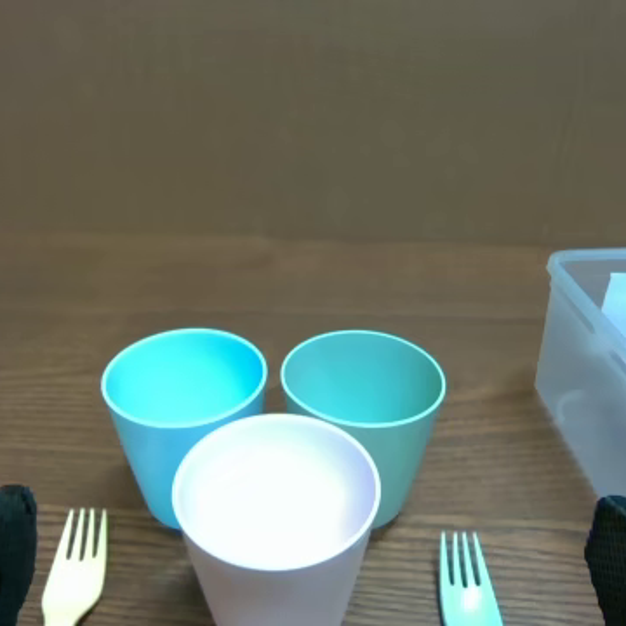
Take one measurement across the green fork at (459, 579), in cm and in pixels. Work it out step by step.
True size ≈ 2.3 cm
Opposite edges: (441, 580), (489, 578)
Apparent size = √((489 - 441)² + (580 - 578)²) = 48 px
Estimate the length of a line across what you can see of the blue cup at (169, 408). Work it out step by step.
True size ≈ 7.7 cm
Opposite edges: (131, 462), (224, 332)
Apparent size = √((224 - 131)² + (462 - 332)²) = 160 px
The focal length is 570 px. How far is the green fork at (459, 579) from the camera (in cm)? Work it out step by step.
Depth = focal length × true size / apparent size = 570 × 2.3 / 48 = 27.3 cm
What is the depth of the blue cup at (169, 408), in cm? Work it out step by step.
Depth = focal length × true size / apparent size = 570 × 7.7 / 160 = 27.4 cm
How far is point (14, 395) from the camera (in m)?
0.38
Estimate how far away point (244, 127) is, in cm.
55.5
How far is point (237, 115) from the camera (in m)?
0.55
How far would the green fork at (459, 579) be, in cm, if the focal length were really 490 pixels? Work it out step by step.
Depth = focal length × true size / apparent size = 490 × 2.3 / 48 = 23.5 cm
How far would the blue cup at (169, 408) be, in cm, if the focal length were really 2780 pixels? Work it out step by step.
Depth = focal length × true size / apparent size = 2780 × 7.7 / 160 = 133.8 cm
